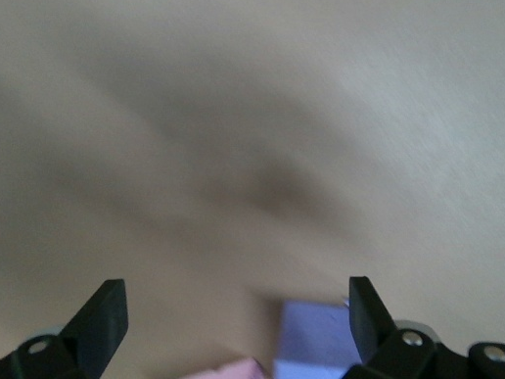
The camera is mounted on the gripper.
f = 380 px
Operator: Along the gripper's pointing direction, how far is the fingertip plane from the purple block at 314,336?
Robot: 3.6 centimetres
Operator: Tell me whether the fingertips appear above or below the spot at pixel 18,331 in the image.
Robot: Above
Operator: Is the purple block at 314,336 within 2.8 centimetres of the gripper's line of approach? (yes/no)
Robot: No
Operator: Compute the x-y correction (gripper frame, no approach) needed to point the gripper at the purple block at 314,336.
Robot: 3.9 centimetres right and 4.9 centimetres down
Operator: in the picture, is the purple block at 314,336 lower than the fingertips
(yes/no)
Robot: Yes
